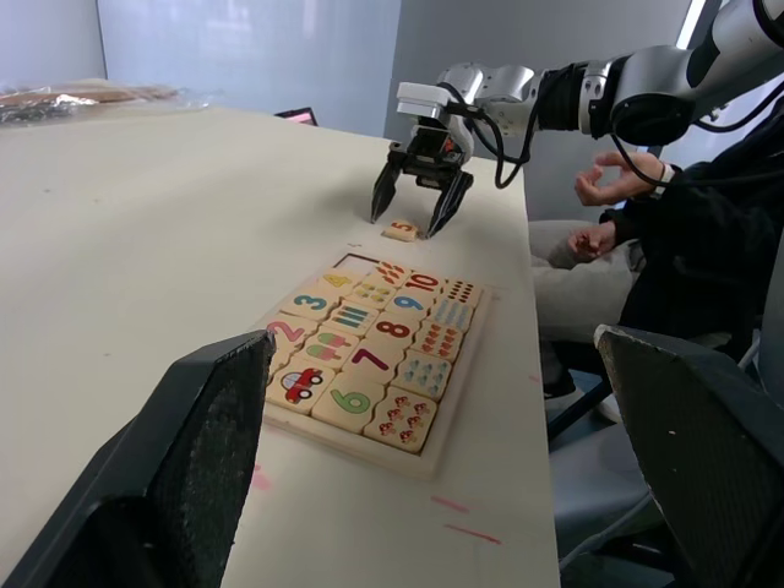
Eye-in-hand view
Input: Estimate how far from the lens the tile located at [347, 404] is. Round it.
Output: approx. 10 inches
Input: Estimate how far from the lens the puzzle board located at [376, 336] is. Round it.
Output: approx. 12 inches
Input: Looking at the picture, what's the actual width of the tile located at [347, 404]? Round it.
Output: approx. 1 inch
